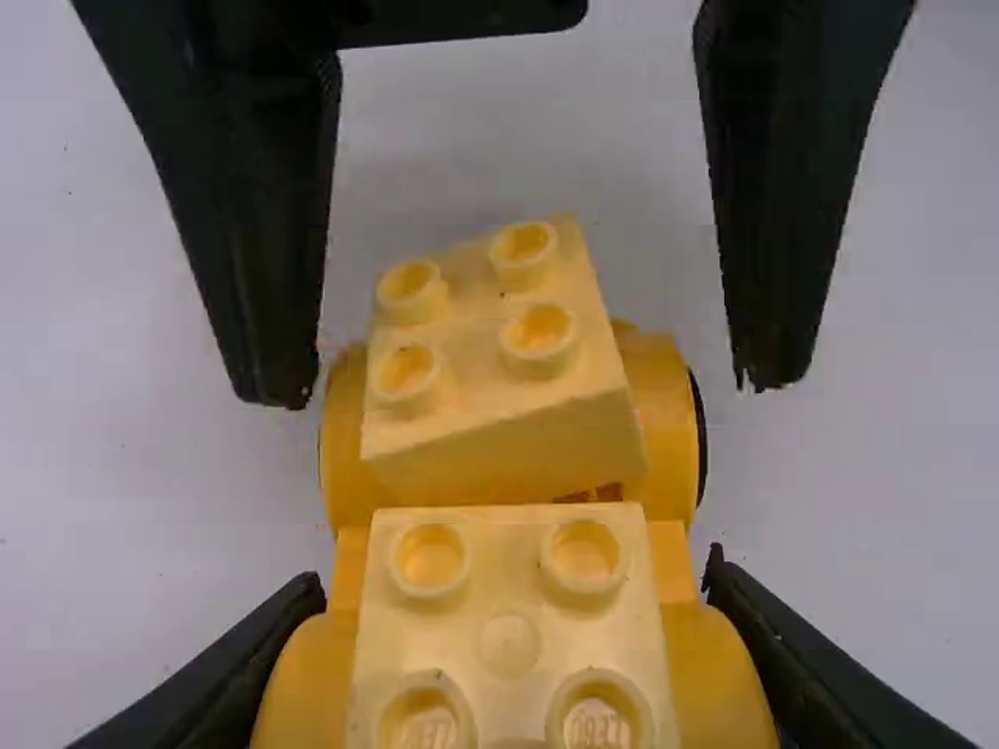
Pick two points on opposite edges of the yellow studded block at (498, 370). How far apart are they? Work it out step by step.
True size ≈ 3.1 cm
Edges: (363, 404), (613, 342)
Size in pixels = √((613 − 363)² + (404 − 342)²) = 258 px
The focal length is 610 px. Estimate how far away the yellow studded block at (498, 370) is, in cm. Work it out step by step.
Distance from the camera = focal length × true size / size in pixels = 610 × 3.1 / 258 = 7.3 cm
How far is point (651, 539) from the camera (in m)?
0.085
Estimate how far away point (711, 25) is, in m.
0.101
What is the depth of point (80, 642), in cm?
9.9
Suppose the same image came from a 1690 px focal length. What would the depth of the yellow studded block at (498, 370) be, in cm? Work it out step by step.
Distance from the camera = focal length × true size / size in pixels = 1690 × 3.1 / 258 = 20.3 cm
